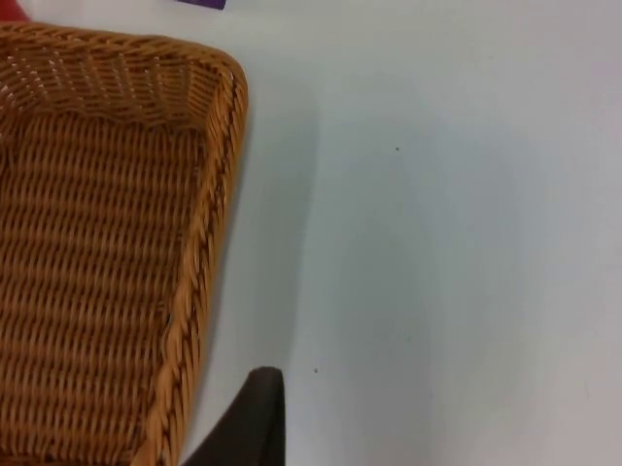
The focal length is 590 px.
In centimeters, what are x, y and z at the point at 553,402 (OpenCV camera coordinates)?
(15.0, 9.4, 36.9)

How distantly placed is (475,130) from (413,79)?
0.202 feet

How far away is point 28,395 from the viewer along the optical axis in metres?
0.365

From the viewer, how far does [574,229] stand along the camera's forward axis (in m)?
0.406

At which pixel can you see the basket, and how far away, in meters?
(209,223), 0.345 meters

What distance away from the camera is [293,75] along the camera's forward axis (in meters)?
0.450

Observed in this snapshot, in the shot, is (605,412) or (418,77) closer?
(605,412)

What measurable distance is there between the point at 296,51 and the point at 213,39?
6.6 cm

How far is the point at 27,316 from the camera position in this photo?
38.5 centimetres

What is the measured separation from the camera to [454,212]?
411mm

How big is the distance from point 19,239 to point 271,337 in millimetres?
182

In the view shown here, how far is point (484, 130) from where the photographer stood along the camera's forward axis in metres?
0.433

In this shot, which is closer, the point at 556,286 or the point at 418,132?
the point at 556,286

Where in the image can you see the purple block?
[201,0]

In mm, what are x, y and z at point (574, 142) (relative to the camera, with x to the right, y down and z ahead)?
(190, -77, 429)

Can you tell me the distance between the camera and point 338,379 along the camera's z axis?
14.73 inches

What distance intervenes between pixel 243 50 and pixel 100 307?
22.0 centimetres

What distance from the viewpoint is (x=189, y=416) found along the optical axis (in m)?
0.324
